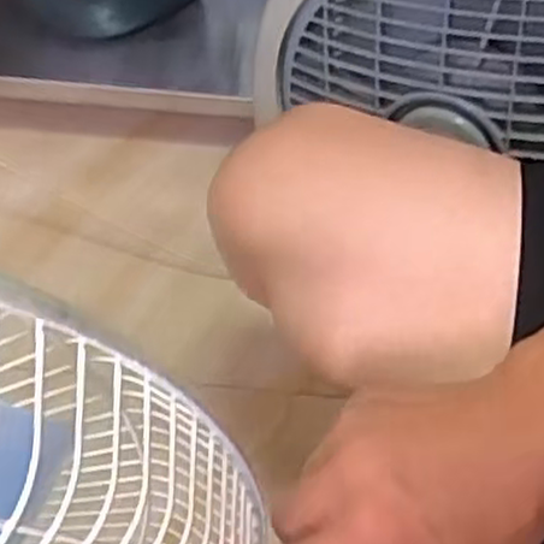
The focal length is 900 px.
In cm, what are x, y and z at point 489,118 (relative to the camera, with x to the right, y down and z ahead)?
(15.0, -10.5, 62.3)

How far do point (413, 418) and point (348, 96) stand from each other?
38.4cm

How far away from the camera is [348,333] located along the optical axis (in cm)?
43.8

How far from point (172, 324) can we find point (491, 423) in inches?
20.88

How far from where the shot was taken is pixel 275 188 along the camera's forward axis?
1.496 feet

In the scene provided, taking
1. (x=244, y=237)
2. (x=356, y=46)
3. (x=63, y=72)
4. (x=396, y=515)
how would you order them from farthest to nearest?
(x=63, y=72) → (x=356, y=46) → (x=244, y=237) → (x=396, y=515)

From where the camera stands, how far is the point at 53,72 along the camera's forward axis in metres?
0.858

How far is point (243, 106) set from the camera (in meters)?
0.856

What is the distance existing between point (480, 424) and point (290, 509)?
8.5cm

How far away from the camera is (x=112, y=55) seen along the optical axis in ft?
2.848

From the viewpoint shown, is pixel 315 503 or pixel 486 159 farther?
pixel 486 159

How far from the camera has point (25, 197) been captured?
2.916 ft

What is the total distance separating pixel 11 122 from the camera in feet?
3.010

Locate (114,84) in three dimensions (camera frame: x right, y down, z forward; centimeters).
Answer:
(-14.8, -17.5, 85.7)

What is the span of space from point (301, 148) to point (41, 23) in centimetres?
50.9

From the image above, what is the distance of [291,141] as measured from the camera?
47.5cm

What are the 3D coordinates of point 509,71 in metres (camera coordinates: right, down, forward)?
(0.156, -0.131, 0.596)

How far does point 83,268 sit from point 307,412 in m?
0.266

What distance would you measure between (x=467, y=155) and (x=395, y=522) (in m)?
0.228

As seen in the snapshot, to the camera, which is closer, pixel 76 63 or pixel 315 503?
pixel 315 503

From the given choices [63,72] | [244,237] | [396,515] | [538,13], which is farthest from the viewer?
[63,72]

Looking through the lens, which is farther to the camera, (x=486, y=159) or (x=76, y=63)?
(x=76, y=63)

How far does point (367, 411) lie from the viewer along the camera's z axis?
1.125 feet
